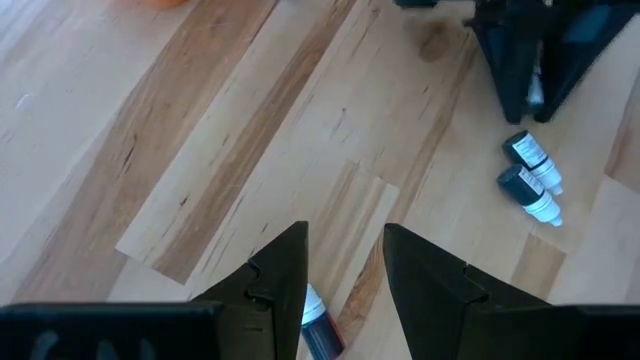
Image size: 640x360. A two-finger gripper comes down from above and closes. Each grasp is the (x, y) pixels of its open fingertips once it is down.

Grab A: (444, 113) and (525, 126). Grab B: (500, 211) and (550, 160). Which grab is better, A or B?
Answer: B

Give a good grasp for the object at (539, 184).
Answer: [[476, 189], [570, 174]]

